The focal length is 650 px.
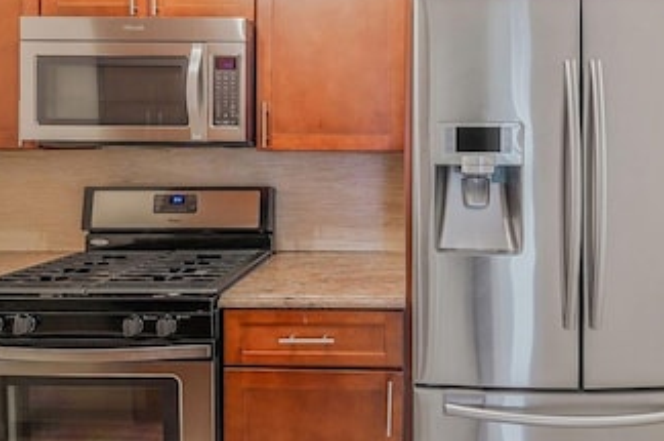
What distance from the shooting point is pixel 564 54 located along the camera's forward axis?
5.39 feet

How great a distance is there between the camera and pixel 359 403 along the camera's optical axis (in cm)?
198

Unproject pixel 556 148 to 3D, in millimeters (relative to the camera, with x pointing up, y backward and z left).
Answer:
(193, -1664, -606)

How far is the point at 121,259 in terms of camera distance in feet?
8.32

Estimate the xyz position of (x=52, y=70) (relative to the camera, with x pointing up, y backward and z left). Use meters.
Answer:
(0.53, -2.35, 0.95)

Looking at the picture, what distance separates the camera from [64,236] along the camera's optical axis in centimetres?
284

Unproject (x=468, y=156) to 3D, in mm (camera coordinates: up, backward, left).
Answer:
(171, -1687, -368)

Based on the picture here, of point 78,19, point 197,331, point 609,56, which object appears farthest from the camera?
point 78,19

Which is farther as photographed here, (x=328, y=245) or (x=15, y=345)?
(x=328, y=245)

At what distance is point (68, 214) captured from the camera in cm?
283

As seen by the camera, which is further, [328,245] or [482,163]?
[328,245]

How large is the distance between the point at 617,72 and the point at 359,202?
1.24 meters

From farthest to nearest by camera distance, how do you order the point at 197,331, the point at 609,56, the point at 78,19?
the point at 78,19 > the point at 197,331 > the point at 609,56

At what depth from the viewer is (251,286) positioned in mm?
2106

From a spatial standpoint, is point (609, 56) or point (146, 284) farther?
point (146, 284)

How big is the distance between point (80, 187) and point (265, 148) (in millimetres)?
908

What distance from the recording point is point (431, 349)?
180 centimetres

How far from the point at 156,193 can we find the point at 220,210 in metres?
0.26

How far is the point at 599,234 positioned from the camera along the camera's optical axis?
5.46ft

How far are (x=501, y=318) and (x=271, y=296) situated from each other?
678mm

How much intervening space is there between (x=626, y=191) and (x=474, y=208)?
0.42 metres

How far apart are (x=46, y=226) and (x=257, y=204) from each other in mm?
901

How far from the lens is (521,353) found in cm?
174
